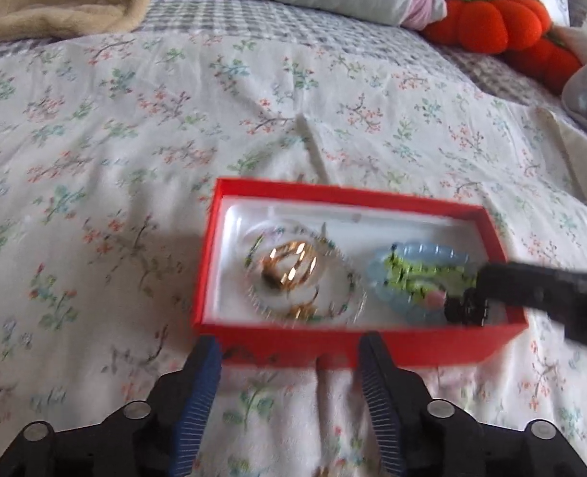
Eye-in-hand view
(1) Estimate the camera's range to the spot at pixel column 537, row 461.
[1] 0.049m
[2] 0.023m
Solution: 1
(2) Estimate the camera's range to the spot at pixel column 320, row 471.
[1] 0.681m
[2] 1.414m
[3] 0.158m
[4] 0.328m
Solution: 3
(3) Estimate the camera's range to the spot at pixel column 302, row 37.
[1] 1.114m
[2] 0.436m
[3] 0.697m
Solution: 2
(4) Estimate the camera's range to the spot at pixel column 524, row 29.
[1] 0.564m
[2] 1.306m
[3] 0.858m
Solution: 1
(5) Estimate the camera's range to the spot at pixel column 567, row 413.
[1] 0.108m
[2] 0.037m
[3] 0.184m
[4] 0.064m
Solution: 3
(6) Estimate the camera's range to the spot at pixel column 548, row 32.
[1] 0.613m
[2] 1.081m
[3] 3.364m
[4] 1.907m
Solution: 1
